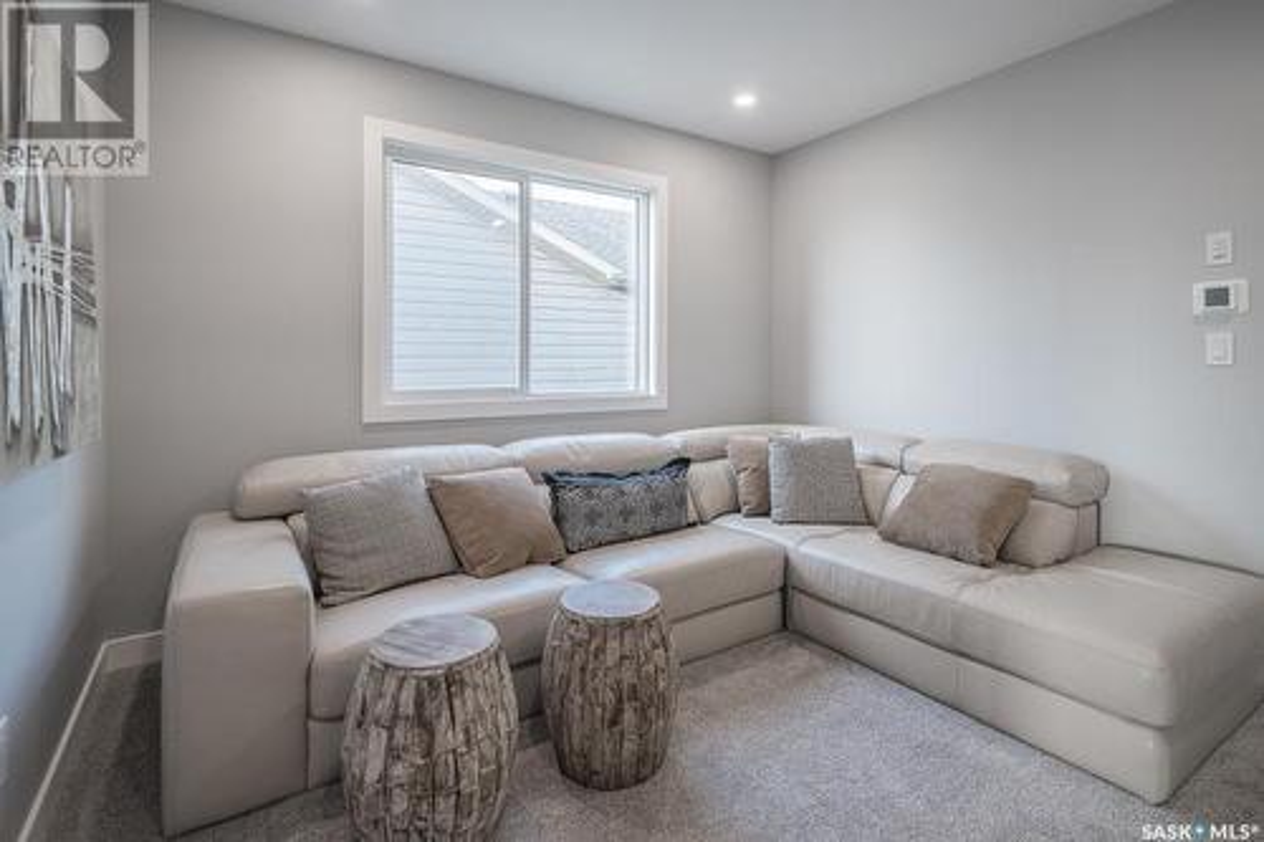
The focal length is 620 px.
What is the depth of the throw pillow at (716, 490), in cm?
336.5
